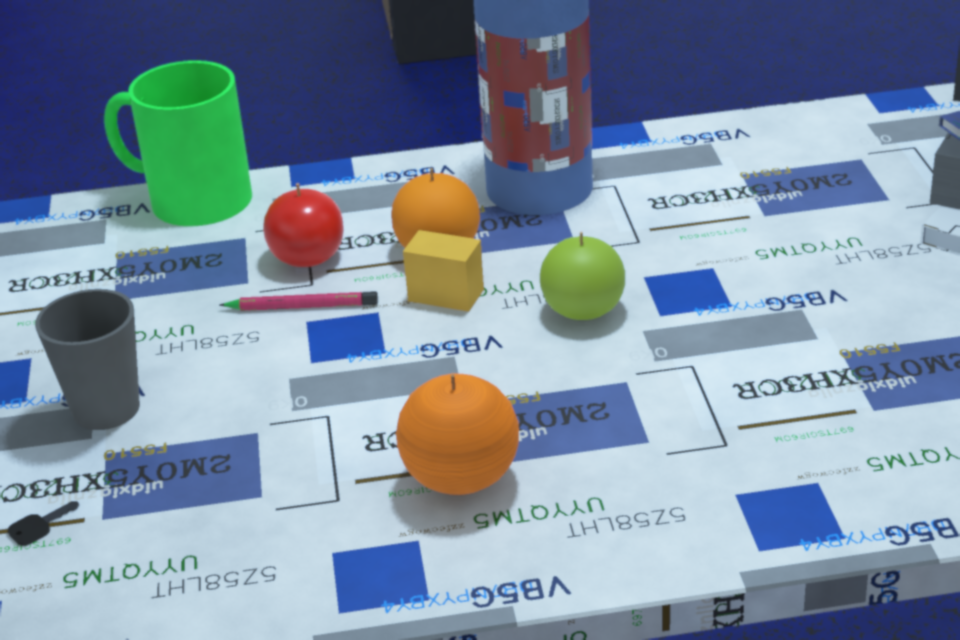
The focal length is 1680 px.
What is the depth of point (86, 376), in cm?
111.9
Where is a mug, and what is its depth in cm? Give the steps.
Position in the image: (186, 142)
Opposite edges: (163, 65), (189, 226)
Size in the image = √((189 − 163)² + (226 − 65)²) = 163 px
Physical size ≈ 13.4 cm
Distance from the camera = focal length × physical size ÷ size in the image = 1680 × 13.4 ÷ 163 = 138.1 cm
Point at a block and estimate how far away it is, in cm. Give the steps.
Position in the image: (443, 270)
Opposite edges: (404, 264), (482, 276)
Size in the image = √((482 − 404)² + (276 − 264)²) = 79 px
Physical size ≈ 5.9 cm
Distance from the camera = focal length × physical size ÷ size in the image = 1680 × 5.9 ÷ 79 = 125.5 cm
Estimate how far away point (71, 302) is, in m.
1.151
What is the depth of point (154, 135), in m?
1.326
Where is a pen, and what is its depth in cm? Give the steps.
Position in the image: (303, 301)
Opposite edges: (219, 305), (377, 297)
Size in the image = √((377 − 219)² + (305 − 297)²) = 158 px
Physical size ≈ 11.9 cm
Distance from the camera = focal length × physical size ÷ size in the image = 1680 × 11.9 ÷ 158 = 126.5 cm
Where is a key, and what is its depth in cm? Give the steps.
Position in the image: (37, 525)
Opposite edges: (12, 538), (79, 504)
Size in the image = √((79 − 12)² + (538 − 504)²) = 75 px
Physical size ≈ 4.7 cm
Distance from the camera = focal length × physical size ÷ size in the image = 1680 × 4.7 ÷ 75 = 105.3 cm
